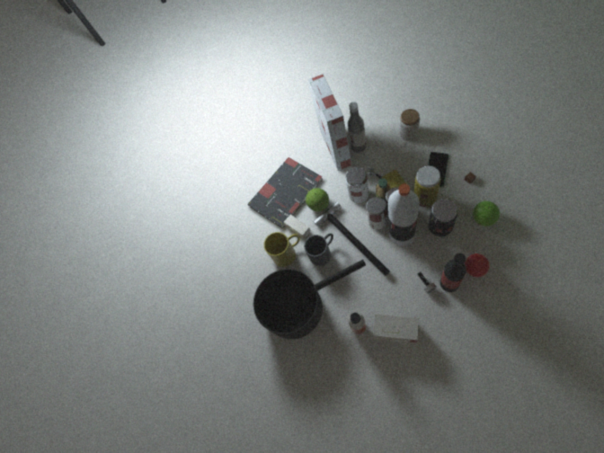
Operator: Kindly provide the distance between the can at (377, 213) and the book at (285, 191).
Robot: 38 cm
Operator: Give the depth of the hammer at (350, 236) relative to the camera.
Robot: 140 cm
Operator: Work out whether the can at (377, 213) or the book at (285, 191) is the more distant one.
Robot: The book
